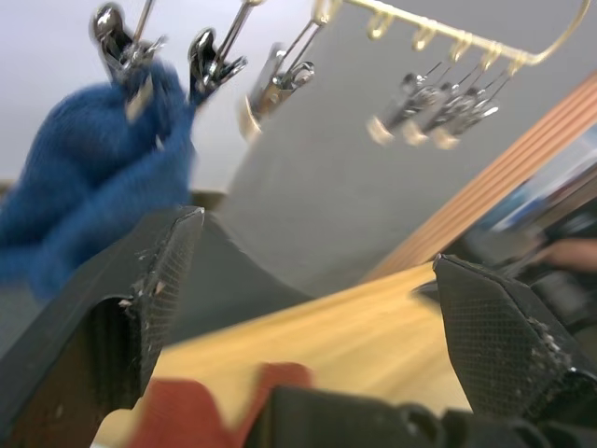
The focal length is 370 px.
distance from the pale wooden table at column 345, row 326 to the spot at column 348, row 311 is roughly 2.5 cm
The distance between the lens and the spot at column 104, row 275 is 6.2 cm.
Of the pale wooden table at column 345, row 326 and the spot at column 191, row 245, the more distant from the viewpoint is the pale wooden table at column 345, row 326.
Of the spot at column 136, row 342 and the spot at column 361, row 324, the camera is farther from the spot at column 361, row 324.
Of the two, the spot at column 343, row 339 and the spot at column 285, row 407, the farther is the spot at column 343, row 339.
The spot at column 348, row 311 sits 46.2 cm from the camera.
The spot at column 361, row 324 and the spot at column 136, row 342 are 41.9 cm apart.
